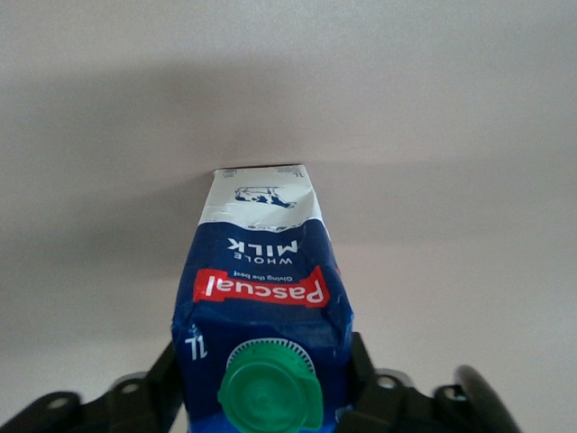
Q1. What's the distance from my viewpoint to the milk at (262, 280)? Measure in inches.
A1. 5.9

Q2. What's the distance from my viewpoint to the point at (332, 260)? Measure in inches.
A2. 6.5

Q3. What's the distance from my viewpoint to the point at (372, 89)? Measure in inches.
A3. 10.4

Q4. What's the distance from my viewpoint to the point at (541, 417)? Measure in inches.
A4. 18.9

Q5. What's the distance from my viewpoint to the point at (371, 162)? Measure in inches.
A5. 11.5

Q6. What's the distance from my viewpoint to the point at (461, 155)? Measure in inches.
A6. 11.7

